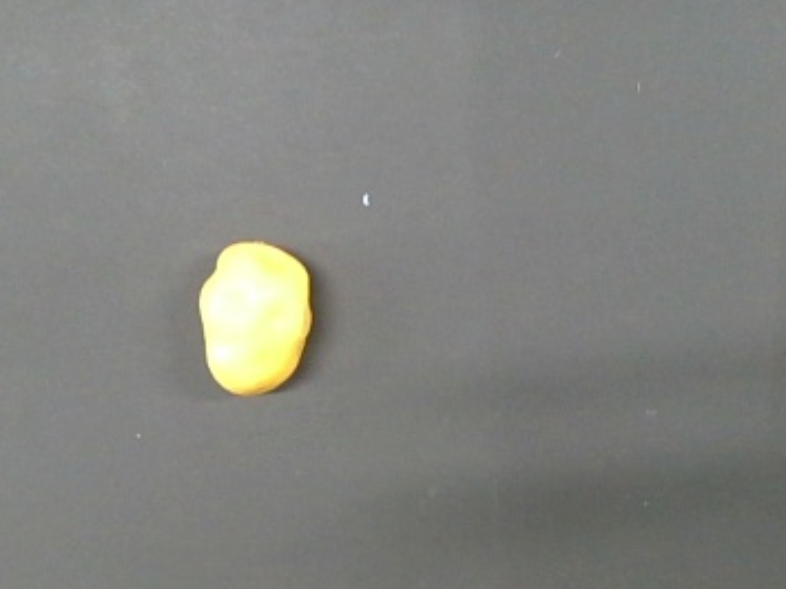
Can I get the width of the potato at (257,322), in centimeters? 6.8 centimetres.
